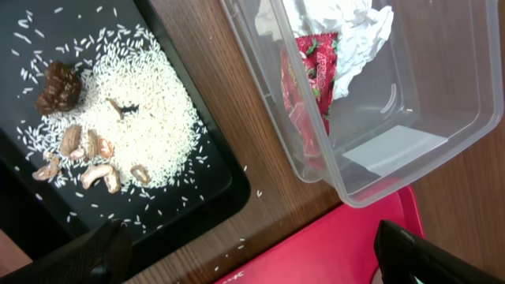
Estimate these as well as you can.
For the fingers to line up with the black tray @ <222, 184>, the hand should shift 3.4cm left.
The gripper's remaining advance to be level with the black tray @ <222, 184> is 16.2cm.
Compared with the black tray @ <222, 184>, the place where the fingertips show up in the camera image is lower.
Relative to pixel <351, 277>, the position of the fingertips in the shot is higher.
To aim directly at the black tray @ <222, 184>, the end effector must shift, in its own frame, down.
